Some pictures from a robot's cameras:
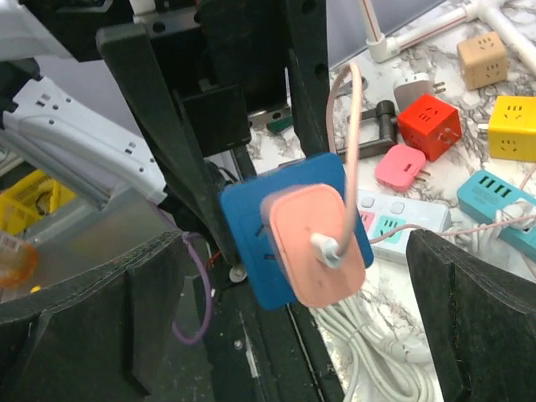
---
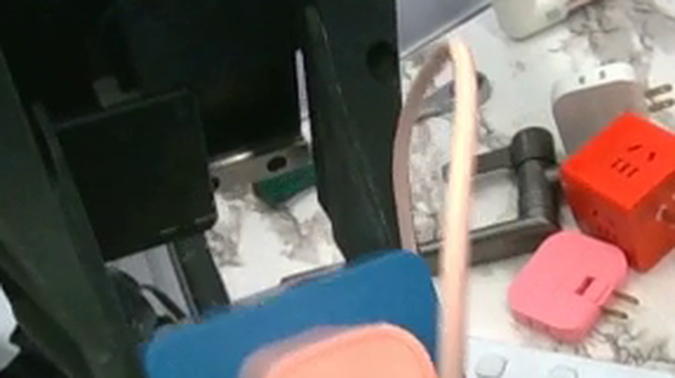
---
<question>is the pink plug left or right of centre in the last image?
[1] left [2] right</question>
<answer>2</answer>
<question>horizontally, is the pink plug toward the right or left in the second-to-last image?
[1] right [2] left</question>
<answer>1</answer>
